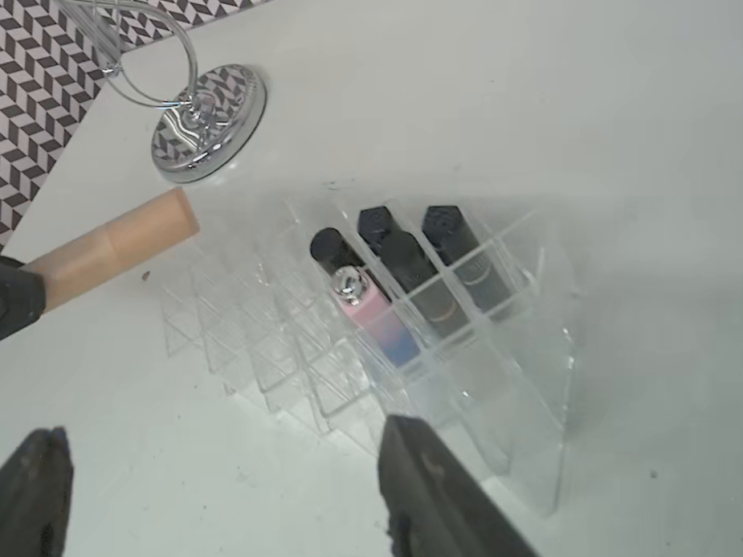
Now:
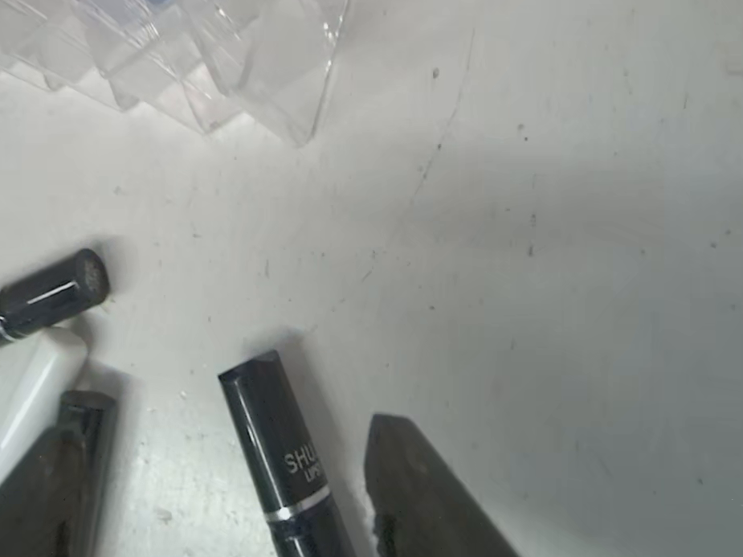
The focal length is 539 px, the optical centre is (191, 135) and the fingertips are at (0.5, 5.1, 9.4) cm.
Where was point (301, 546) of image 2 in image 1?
out of view
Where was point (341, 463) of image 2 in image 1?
out of view
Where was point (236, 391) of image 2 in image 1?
out of view
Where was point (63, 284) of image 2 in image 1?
out of view
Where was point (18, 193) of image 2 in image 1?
[291, 512]
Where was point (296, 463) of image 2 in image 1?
out of view
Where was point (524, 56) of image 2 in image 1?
[734, 472]
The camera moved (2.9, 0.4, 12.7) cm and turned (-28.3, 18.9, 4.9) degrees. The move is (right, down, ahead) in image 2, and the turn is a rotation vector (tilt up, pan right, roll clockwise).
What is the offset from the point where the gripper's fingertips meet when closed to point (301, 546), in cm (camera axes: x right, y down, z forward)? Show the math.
In image 1: out of view, so can't triangulate
Depth by eye ≈ 14.8 cm
Right of the camera ≈ 3.0 cm
Down from the camera ≈ 10.5 cm
From the fingertips = (right, down, depth) - fingertips = (3.0, 10.5, 14.8) - (0.5, 5.1, 9.4) = (2.5, 5.4, 5.4) cm
Is that point where the fingertips would close? no
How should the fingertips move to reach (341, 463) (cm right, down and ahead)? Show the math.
In image 1: out of view, so can't triangulate
Depth by eye ≈ 16.1 cm
Right of the camera ≈ 4.4 cm
Down from the camera ≈ 9.1 cm
From the fingertips = (right, down, depth) - fingertips = (4.4, 9.1, 16.1) - (0.5, 5.1, 9.4) = (3.9, 4.0, 6.7) cm
Is that point where the fingertips would close? no
